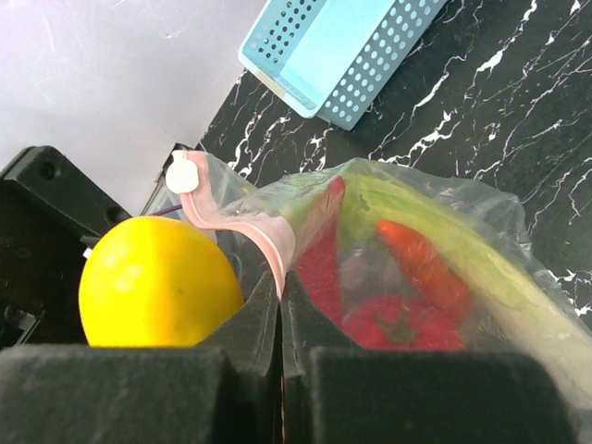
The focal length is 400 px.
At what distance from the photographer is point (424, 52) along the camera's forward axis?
19.18 inches

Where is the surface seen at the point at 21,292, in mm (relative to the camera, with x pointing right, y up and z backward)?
(-118, -30, -168)

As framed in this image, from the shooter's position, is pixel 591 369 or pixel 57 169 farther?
pixel 591 369

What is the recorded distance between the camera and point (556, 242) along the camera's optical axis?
0.363 m

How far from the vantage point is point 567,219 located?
361 millimetres

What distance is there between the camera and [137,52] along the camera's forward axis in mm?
642

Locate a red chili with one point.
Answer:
[424, 264]

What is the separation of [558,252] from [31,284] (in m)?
0.397

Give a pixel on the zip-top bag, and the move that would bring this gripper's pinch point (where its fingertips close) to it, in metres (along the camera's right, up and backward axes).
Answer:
(485, 223), offset (0.188, 0.019, -0.241)

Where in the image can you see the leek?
[495,278]

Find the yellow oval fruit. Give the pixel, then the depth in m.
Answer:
(155, 282), 0.127 m

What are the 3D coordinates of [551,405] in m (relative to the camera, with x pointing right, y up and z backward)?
(0.020, -0.014, -0.031)

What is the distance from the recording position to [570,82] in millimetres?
381

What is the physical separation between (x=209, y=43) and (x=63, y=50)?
0.759 feet

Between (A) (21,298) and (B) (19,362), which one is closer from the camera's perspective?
(B) (19,362)

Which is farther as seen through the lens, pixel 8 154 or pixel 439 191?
pixel 8 154

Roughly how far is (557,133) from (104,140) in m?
0.677

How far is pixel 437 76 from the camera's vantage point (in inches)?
18.51

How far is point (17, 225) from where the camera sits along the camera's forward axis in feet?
0.546

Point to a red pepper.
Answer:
[393, 319]

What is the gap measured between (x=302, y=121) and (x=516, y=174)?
306 millimetres

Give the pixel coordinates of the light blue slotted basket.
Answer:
[338,55]

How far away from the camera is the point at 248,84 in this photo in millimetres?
698
